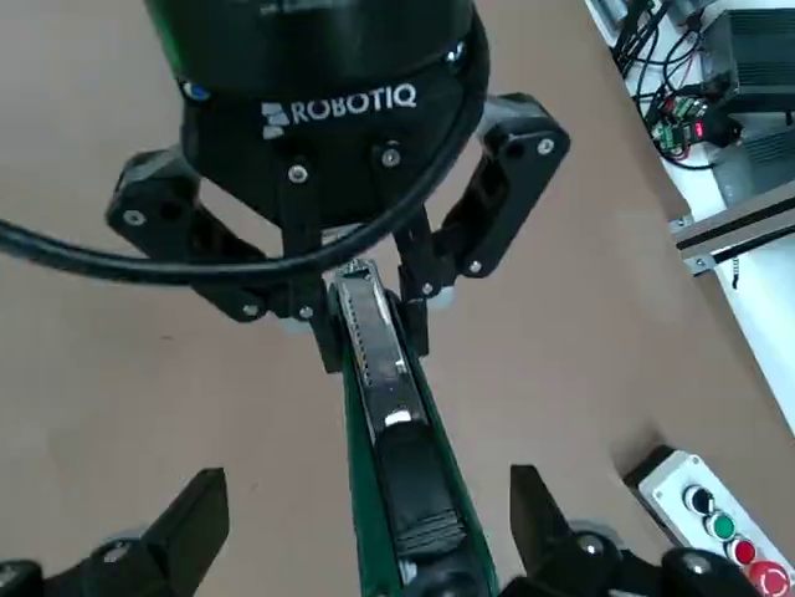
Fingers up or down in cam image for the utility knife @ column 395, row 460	Up.
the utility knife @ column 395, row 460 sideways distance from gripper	Right: 0.8 cm.
